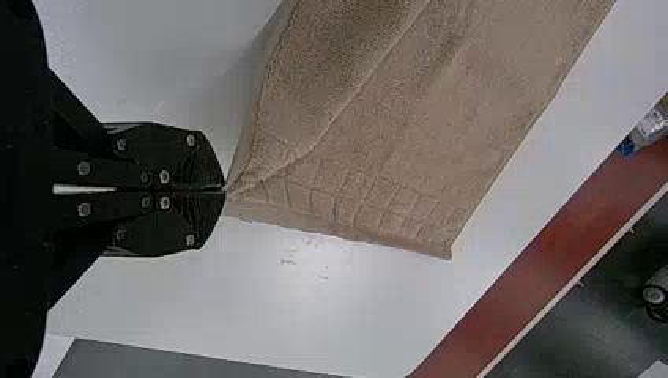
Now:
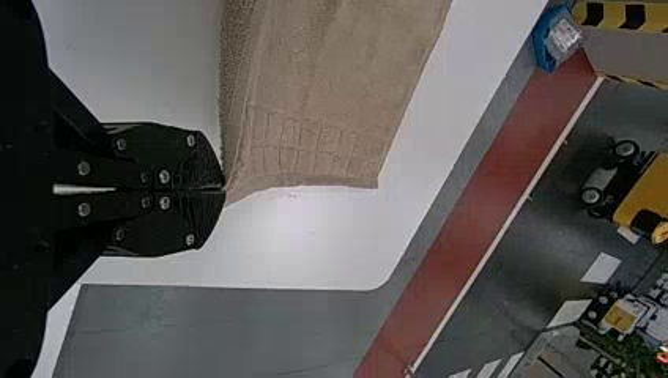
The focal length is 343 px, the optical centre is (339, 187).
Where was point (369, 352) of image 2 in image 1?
out of view
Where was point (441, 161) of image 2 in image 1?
[498, 260]
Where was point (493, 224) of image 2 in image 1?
[534, 303]
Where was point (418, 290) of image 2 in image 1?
[438, 357]
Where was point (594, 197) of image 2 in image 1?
[658, 297]
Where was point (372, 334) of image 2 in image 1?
out of view
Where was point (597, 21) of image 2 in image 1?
out of view
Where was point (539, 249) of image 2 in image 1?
[583, 340]
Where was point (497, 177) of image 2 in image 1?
[546, 254]
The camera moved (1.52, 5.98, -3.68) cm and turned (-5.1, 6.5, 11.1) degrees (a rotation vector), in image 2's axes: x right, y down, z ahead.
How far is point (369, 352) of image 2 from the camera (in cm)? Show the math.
In image 1: out of view, so can't triangulate
Estimated depth ~ 248.5 cm
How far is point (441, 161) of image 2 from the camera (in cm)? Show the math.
In image 1: (498, 260)
Lens distortion: small
Corrected for the turn = (498, 260) rotated by (5.1, -6.5, -11.1) degrees = (459, 200)
Shift in y = 200 - 161 = 39 px
Pixels from centre = 200 - 187 = 13 px
Depth = (focal length * move down - pixels from centre * move ahead) / shift = (343 * 5.98 - 13 * (-3.68)) / 39 = (2051.14 - (-47.84)) / 39 = 2098.98 / 39 = 53.8 cm
